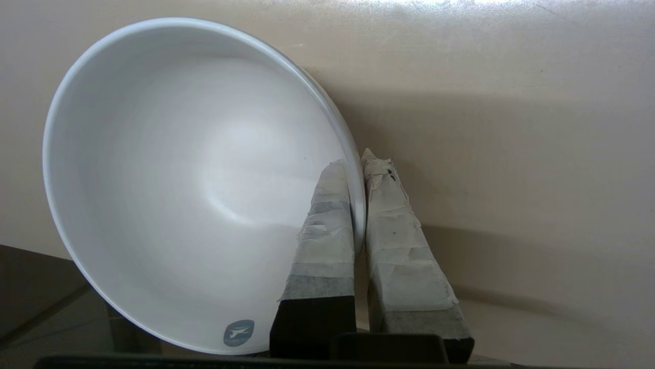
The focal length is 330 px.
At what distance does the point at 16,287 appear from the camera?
979mm

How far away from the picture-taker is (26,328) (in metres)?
1.013

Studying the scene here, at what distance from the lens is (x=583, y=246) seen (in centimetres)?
16.3

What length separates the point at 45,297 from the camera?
1067 millimetres

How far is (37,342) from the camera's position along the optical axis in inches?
40.33

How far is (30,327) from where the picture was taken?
1024 millimetres

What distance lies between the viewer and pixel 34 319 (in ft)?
3.421
